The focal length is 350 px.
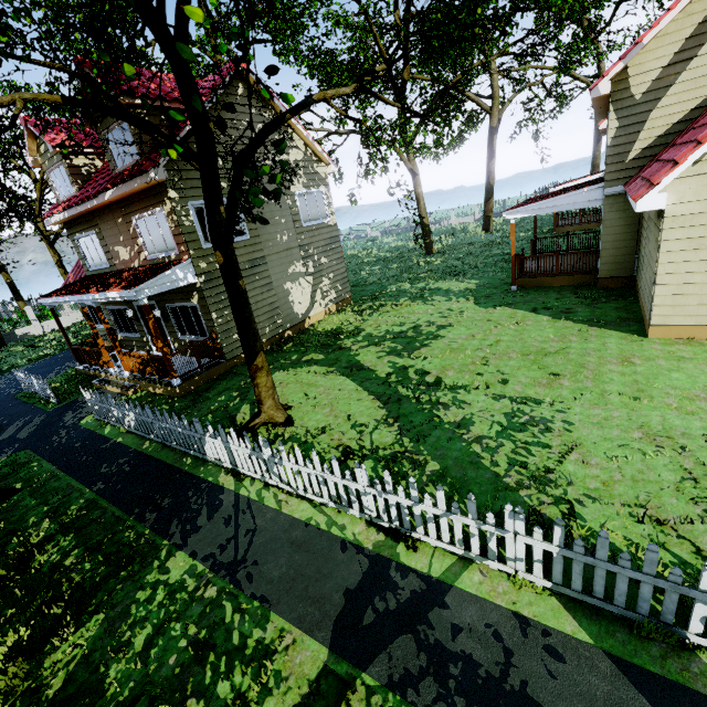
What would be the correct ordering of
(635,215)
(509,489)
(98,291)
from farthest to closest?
(635,215)
(98,291)
(509,489)

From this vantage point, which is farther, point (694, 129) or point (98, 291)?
point (98, 291)

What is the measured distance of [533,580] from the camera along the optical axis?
4.07 meters

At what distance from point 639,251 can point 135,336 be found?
64.4ft

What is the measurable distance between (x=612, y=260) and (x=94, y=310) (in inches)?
946

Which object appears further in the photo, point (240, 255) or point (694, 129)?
point (240, 255)

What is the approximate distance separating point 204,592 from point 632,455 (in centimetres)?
659

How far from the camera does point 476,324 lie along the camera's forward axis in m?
12.0

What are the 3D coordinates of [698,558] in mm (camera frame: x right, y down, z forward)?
(3885, 2306, 3979)

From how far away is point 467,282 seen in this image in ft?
57.8

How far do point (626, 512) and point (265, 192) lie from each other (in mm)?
6214

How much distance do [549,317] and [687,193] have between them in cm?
455

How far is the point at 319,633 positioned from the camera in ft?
13.3

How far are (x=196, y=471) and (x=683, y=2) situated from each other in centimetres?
1685

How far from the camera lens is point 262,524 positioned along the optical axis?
226 inches

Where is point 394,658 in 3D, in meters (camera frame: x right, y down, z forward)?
(0.43, 3.20, 3.70)

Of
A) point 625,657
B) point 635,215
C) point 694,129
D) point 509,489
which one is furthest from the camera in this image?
point 635,215

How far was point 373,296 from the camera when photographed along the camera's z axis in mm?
18484

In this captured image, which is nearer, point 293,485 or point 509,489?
point 509,489

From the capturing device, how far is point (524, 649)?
357 cm

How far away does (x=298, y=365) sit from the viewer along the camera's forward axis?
1165cm

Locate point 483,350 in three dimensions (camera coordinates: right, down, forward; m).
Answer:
(3.66, -0.08, 9.97)

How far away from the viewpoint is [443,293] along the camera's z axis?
1656 centimetres
